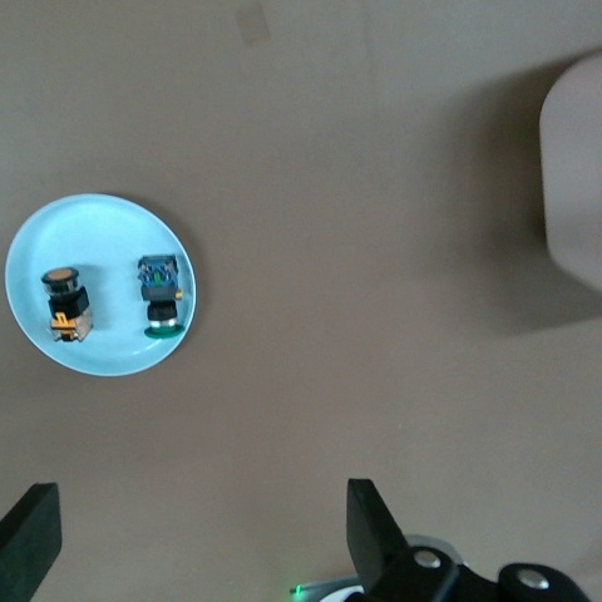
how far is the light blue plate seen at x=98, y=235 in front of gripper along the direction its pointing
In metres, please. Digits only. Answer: 0.317
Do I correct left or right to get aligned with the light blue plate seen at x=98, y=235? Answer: left
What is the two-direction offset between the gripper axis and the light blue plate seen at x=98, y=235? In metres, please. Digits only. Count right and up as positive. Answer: -0.125, 0.104
